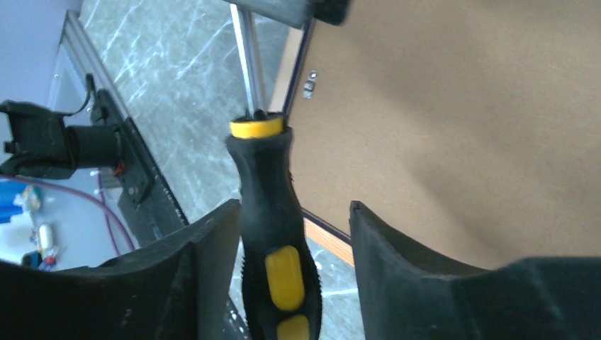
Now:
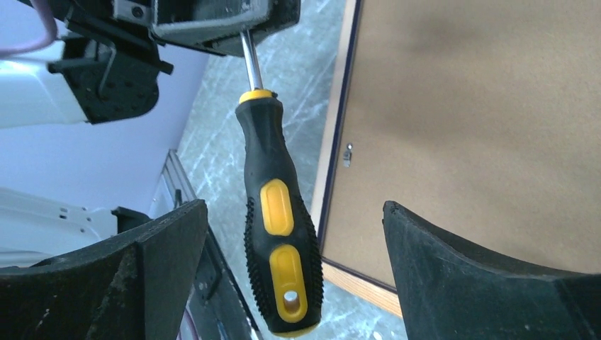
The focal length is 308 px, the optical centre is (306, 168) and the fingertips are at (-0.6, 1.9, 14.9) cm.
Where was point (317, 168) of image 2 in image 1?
[272, 90]
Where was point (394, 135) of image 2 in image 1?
[367, 77]
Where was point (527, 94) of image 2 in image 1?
[526, 71]
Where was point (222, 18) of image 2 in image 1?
out of view
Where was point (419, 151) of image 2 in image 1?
[393, 104]
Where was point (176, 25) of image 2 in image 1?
out of view
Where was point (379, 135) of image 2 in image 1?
[350, 72]
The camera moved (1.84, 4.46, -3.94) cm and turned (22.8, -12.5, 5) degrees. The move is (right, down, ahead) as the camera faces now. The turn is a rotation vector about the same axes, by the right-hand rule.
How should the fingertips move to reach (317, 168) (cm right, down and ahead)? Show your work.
Same point in image 1: (272, 90)
Lens distortion: small
With the camera's turn undone = (272, 90) rotated by (-22.8, 12.5, -5) degrees = (339, 215)
Disparity in y = 215 - 168 = 47 px
Pixels from centre = 215 - 168 = 47 px
Depth = (focal length * move down - pixels from centre * move ahead) / disparity = (308 * 4.46 - 47 * (-3.94)) / 47 = (1373.68 - (-185.18)) / 47 = 1558.86 / 47 = 33.2 cm
Right of the camera = (x - centre x) * depth / focal length = (317 - 306) * 33.2 / 308 = 1.2 cm
Down from the camera = (y - centre y) * depth / focal length = (168 - 168) * 33.2 / 308 = 0.0 cm
From the fingertips = (right, down, depth) - fingertips = (1.2, 0.0, 33.2) - (-0.6, 1.9, 14.9) = (1.8, -1.9, 18.3) cm
Between the fingers? no
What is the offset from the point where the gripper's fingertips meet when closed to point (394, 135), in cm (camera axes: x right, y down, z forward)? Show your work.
Same point in image 1: (367, 77)
Lens distortion: small
With the camera's turn undone = (367, 77) rotated by (-22.8, 12.5, -5) degrees = (435, 193)
Disparity in y = 193 - 135 = 58 px
Pixels from centre = 193 - 168 = 25 px
Depth = (focal length * move down - pixels from centre * move ahead) / disparity = (308 * 4.46 - 25 * (-3.94)) / 58 = (1373.68 - (-98.5)) / 58 = 1472.18 / 58 = 25.4 cm
Right of the camera = (x - centre x) * depth / focal length = (394 - 306) * 25.4 / 308 = 7.3 cm
Down from the camera = (y - centre y) * depth / focal length = (135 - 168) * 25.4 / 308 = -2.7 cm
From the fingertips = (right, down, depth) - fingertips = (7.3, -2.7, 25.4) - (-0.6, 1.9, 14.9) = (7.9, -4.6, 10.5) cm
Between the fingers? no
